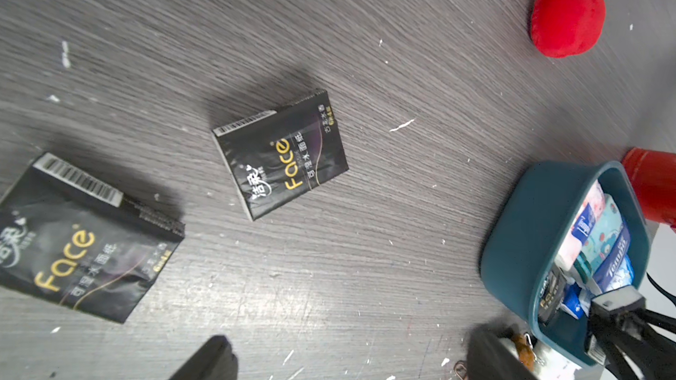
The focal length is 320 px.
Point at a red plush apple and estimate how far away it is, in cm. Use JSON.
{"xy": [570, 9], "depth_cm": 25.5}
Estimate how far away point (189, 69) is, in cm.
15.5
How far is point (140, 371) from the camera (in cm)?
17.3
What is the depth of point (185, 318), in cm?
18.0
